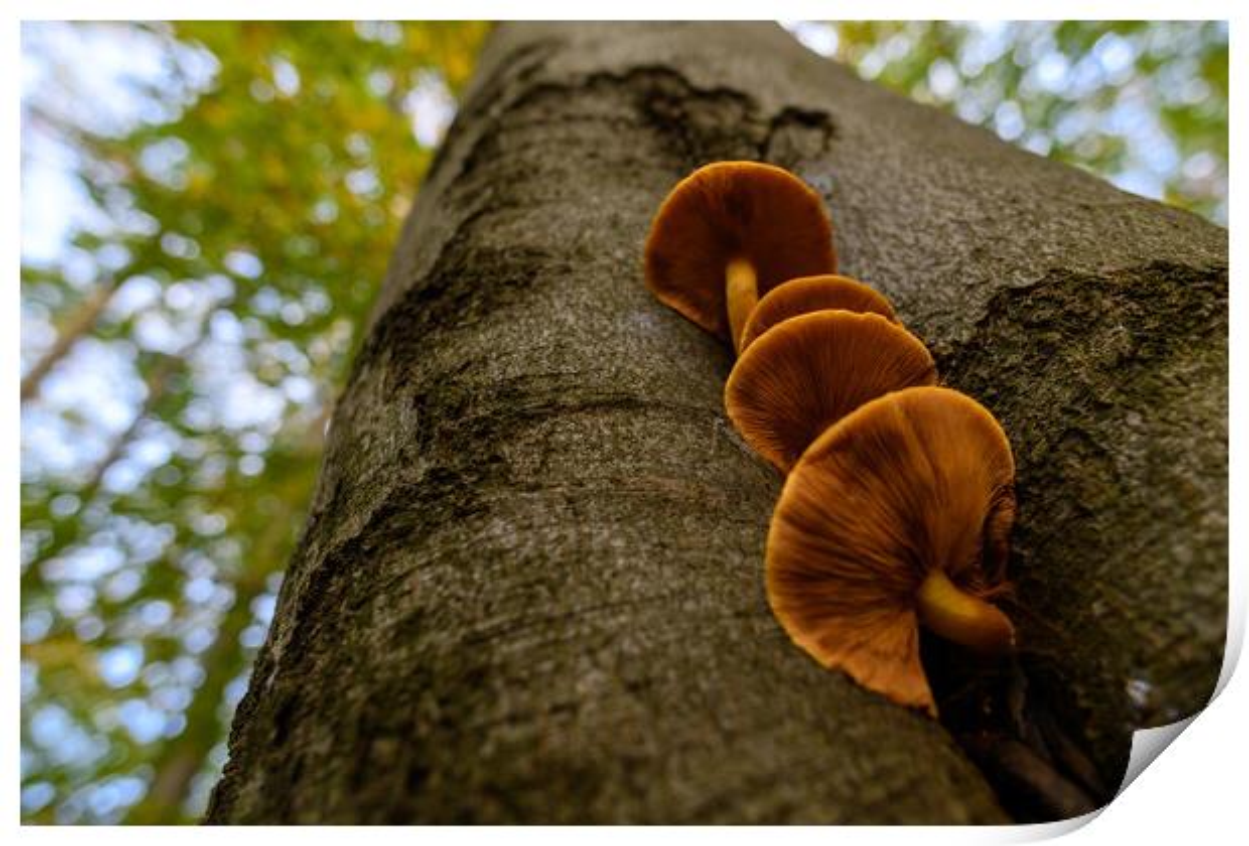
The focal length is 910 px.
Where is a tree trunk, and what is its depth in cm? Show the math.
Position in the image: (651, 514)
Opposite edges: (272, 627), (1223, 289)
Size in pixels = √((1223 − 272)² + (627 − 289)²) = 1009 px
Actual size ≈ 25.8 cm
Distance from the camera = focal length × actual size / size in pixels = 910 × 25.8 / 1009 = 23.3 cm
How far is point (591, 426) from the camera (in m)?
0.256
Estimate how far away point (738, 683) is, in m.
0.188
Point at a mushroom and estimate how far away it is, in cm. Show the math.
Position in the image: (897, 538)
Opposite edges: (853, 675), (945, 389)
Size in pixels = √((945 − 853)² + (675 − 389)²) = 300 px
Actual size ≈ 7.1 cm
Distance from the camera = focal length × actual size / size in pixels = 910 × 7.1 / 300 = 21.5 cm
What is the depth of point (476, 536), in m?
0.226
